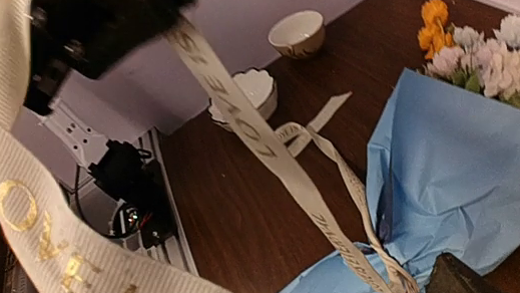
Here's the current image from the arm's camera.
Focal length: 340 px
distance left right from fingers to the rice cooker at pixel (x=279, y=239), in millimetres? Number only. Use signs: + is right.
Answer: not in this picture
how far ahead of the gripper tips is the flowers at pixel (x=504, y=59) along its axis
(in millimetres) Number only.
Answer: 222
